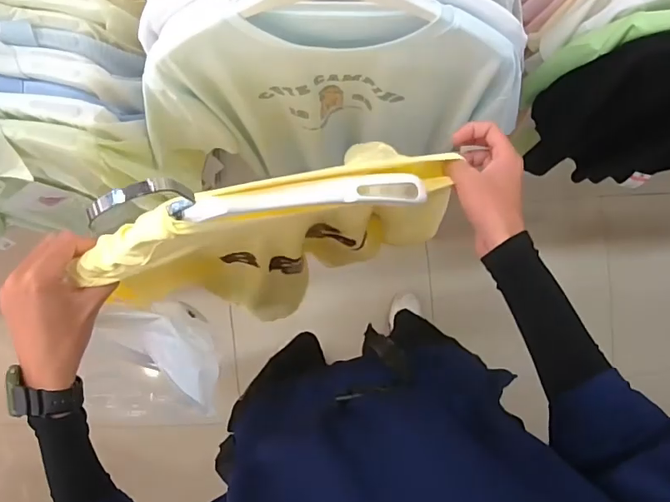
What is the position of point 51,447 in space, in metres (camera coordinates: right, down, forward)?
(-0.240, 0.163, 0.360)

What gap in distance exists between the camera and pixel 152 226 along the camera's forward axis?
1.041ft

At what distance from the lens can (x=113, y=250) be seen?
34.8cm

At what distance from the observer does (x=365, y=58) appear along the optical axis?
54.8cm

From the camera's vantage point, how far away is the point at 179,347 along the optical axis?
44.9 centimetres

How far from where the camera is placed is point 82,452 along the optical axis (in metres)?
0.373

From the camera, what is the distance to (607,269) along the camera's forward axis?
1527mm

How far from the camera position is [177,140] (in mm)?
662

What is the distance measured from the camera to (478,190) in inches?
16.65

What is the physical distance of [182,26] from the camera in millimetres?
467

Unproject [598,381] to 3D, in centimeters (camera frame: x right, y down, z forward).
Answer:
(23.9, 11.4, 40.8)

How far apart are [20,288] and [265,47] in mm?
340

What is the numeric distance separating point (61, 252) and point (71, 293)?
0.032 m

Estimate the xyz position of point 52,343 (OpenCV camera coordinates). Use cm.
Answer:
(-20.8, 6.5, 33.1)
